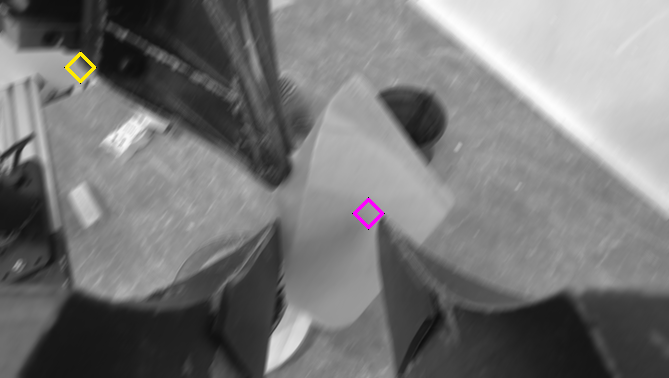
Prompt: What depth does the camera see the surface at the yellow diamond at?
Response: approx. 66 centimetres

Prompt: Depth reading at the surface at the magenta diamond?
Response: approx. 16 centimetres

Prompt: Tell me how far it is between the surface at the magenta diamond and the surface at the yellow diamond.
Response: approx. 76 centimetres

